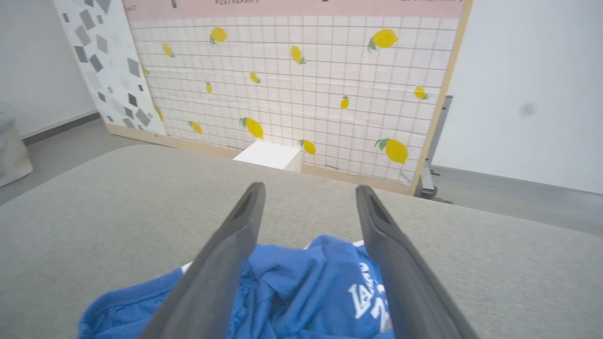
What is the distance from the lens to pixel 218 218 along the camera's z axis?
0.328m

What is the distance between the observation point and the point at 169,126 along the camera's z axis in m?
1.229

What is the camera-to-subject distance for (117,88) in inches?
48.02

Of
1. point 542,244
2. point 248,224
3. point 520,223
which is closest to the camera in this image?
point 248,224

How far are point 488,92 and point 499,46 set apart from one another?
0.143 meters

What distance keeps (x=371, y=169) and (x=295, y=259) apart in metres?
0.756

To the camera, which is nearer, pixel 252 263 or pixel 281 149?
pixel 252 263

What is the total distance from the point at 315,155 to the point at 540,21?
79.8cm

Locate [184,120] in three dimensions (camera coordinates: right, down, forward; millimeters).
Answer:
(-578, -237, 1155)

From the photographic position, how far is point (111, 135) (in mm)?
1503

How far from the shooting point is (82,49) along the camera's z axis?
3.808 ft

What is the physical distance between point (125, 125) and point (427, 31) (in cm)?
159.9

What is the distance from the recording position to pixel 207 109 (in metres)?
1.065

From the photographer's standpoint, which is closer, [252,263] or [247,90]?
[252,263]

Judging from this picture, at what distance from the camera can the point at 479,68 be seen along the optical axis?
0.734 metres

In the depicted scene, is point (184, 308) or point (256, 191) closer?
point (184, 308)

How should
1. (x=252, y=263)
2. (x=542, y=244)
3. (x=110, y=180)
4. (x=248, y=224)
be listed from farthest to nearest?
(x=110, y=180) > (x=542, y=244) > (x=252, y=263) > (x=248, y=224)

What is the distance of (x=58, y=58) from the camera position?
1.457 metres

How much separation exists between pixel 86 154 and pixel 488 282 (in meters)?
1.791

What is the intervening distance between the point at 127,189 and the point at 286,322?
0.369m

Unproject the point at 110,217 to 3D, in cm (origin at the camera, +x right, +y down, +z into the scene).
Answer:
(-27.9, 7.3, 33.3)

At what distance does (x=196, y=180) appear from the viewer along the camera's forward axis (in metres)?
0.414

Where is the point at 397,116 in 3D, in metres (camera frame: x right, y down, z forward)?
(0.317, -0.170, 0.763)
